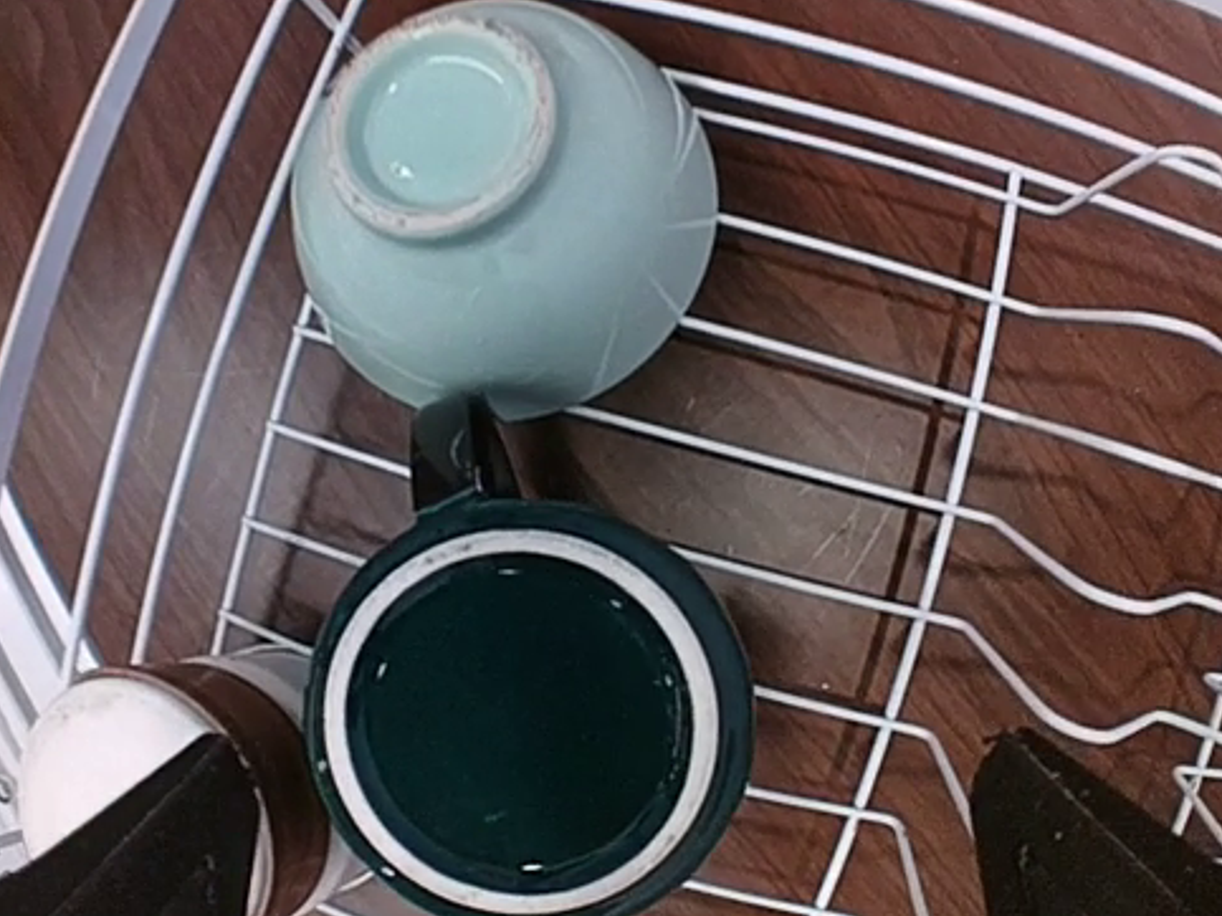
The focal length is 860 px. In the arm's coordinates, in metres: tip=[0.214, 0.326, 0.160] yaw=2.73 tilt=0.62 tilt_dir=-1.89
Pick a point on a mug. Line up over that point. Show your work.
Mug: pixel (530, 719)
Spot straight below the gripper: (632, 719)
Gap right in the picture ≈ -0.018 m
Gap up in the picture ≈ 0.000 m
Picture right, in the arm's axes = (cos(yaw), sin(yaw)) = (cos(2.73), sin(2.73)) = (-0.916, 0.400)
Picture up, in the arm's axes = (-sin(yaw), cos(yaw)) = (-0.400, -0.916)
Move = gap right × picture right + gap up × picture up = -0.018 × (-0.916, 0.400) + 0.000 × (-0.400, -0.916) = (0.016, -0.007) m
Target = tip + move = (0.214, 0.326) + (0.016, -0.007) = (0.230, 0.319) m
Distance to move = √(0.016² + (-0.007)²) = 0.017 m
Lined up before moving (within 0.02 m)? 0.017 < 0.02, so yes
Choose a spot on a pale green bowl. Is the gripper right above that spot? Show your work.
Pale green bowl: pixel (507, 193)
Spot straight below the gripper: (632, 719)
Gap right in the picture ≈ -0.024 m
Gap up in the picture ≈ 0.100 m
Picture right, in the arm's axes = (cos(yaw), sin(yaw)) = (cos(2.73), sin(2.73)) = (-0.916, 0.400)
Picture up, in the arm's axes = (-sin(yaw), cos(yaw)) = (-0.400, -0.916)
Move = gap right × picture right + gap up × picture up = -0.024 × (-0.916, 0.400) + 0.100 × (-0.400, -0.916) = (-0.018, -0.101) m
Target = tip + move = (0.214, 0.326) + (-0.018, -0.101) = (0.196, 0.225) m
Distance to move = √((-0.018)² + (-0.101)²) = 0.103 m
Lined up (within 0.02 m)? 0.103 ≥ 0.02, so no
